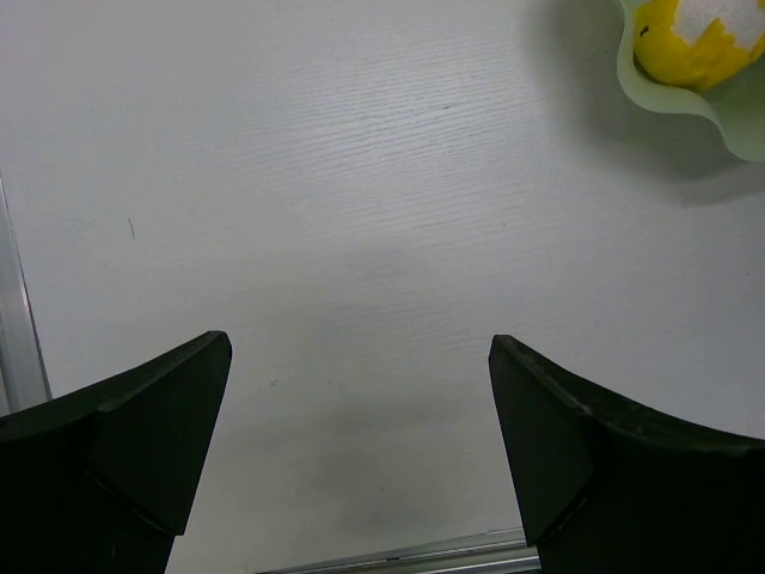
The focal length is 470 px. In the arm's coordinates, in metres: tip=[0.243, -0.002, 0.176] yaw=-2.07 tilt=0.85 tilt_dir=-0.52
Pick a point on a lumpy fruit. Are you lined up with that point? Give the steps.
Lumpy fruit: pixel (693, 41)
Where the gripper would land if it went straight down: (361, 306)
Gap right in the image ≈ 0.184 m
Gap up in the image ≈ 0.152 m
Image right, in the arm's axes = (cos(yaw), sin(yaw)) = (cos(-2.07), sin(-2.07)) = (-0.479, -0.878)
Image up, in the arm's axes = (-sin(yaw), cos(yaw)) = (0.878, -0.479)
Move = gap right · image right + gap up · image up = 0.184 · (-0.479, -0.878) + 0.152 · (0.878, -0.479) = (0.045, -0.234) m
Goal = tip + move = (0.243, -0.002) + (0.045, -0.234) = (0.288, -0.236) m
Length of the move = √(0.045² + (-0.234)²) = 0.238 m
Lined up (within 0.02 m)? 0.238 ≥ 0.02, so no
